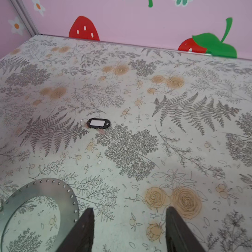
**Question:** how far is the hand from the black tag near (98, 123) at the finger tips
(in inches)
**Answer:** Roughly 9.4in.

